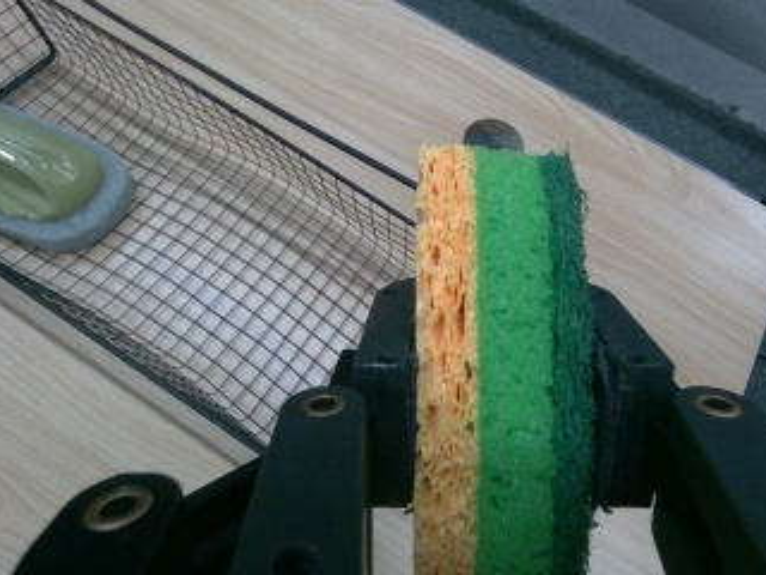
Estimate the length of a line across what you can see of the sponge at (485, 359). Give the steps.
Actual span ≈ 2.5 cm
Edges: (420, 359), (590, 359)
Apparent span = 590 − 420 = 170 px
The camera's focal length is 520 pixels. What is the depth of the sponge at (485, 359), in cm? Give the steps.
Depth = focal length × actual span ÷ apparent span = 520 × 2.5 ÷ 170 = 7.6 cm
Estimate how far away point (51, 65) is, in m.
0.399
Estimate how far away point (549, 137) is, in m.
0.435
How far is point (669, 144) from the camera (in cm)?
123.6
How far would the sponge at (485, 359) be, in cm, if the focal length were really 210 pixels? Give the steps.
Depth = focal length × actual span ÷ apparent span = 210 × 2.5 ÷ 170 = 3.1 cm
